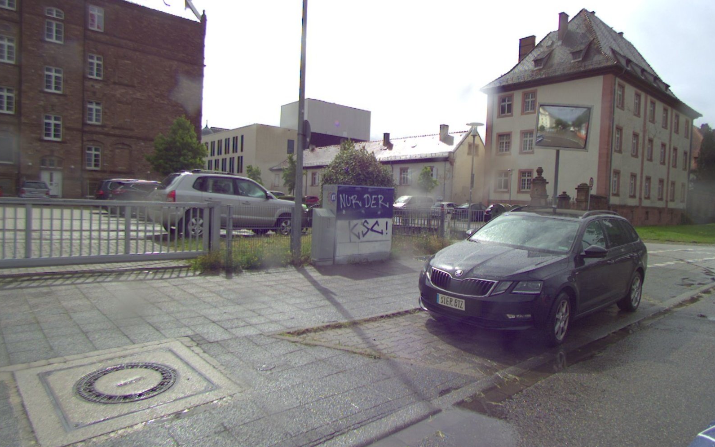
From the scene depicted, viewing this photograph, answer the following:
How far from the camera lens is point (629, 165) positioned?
119 feet

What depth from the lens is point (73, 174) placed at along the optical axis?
122ft

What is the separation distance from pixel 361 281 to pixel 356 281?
0.09 meters

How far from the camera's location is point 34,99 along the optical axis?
35.1 meters

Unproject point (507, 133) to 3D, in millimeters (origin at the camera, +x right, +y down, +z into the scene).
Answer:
(13516, -7793, 40073)

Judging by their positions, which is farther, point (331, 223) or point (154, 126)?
point (154, 126)

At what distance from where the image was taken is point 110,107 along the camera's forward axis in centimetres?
3894

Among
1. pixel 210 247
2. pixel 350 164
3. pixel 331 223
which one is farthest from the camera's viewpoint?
pixel 350 164

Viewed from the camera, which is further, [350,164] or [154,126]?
[154,126]

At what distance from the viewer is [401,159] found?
163ft

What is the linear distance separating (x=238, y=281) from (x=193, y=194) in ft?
15.6

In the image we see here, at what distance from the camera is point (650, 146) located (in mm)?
39051

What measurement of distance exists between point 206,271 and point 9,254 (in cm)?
336

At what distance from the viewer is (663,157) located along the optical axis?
41684mm

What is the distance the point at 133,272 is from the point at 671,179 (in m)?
49.9

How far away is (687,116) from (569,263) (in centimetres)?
5245

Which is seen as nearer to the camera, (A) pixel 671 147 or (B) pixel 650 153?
(B) pixel 650 153

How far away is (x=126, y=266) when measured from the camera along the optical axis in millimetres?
7611

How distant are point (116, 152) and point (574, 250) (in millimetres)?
42444

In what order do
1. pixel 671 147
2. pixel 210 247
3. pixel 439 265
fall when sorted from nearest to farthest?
pixel 439 265
pixel 210 247
pixel 671 147

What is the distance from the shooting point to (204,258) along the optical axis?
7.91m

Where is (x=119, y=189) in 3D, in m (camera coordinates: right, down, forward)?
(-10.43, -1.43, 19.46)

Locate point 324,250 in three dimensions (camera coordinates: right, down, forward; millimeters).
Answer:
(-690, 535, 9094)
